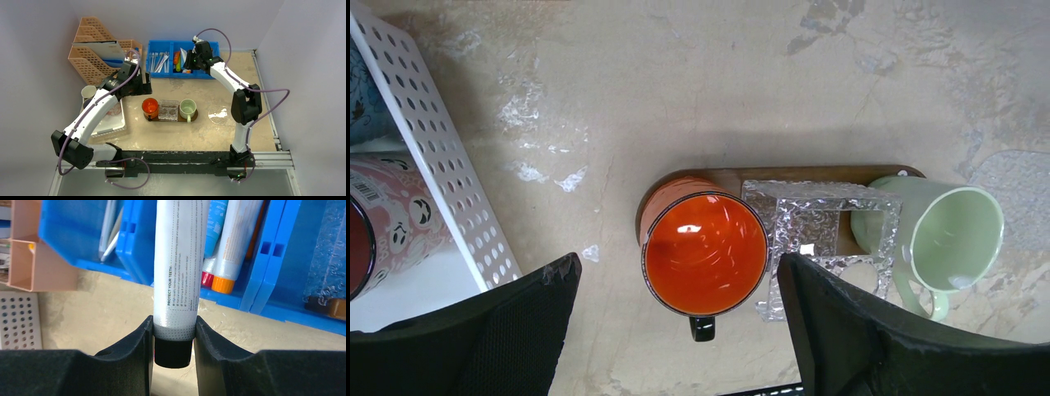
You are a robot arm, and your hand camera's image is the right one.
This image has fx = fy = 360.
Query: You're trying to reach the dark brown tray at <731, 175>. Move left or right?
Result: right
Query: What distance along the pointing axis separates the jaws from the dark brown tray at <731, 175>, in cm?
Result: 15.1
